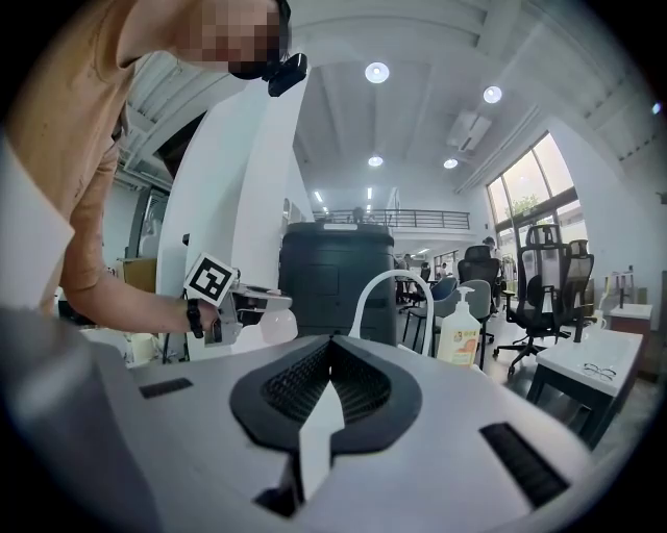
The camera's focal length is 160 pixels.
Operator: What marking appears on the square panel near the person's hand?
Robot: The panel bears a black-and-white square pattern resembling a fiducial marker.
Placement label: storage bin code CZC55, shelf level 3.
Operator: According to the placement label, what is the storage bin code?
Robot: CZC55
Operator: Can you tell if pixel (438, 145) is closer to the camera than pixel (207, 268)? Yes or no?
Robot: no
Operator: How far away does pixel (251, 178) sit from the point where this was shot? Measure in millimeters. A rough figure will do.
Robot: Pixel (251, 178) has a depth from the camera of 394 millimeters.
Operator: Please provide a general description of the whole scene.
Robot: The photo shows a bright, high-ceilinged indoor workspace with white walls, round ceiling lights and tall windows on the right. A person in an orange-tan top leans in from the left, holding a device, while a pump bottle and a large dark container stand beyond the gripper in the foreground. Office chairs, tables and a railed upper level are visible in the background.
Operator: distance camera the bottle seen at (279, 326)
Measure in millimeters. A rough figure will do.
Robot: The picture puts the bottle seen at (279, 326) at a depth of 304 millimeters.
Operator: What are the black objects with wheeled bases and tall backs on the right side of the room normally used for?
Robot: Sitting at a desk
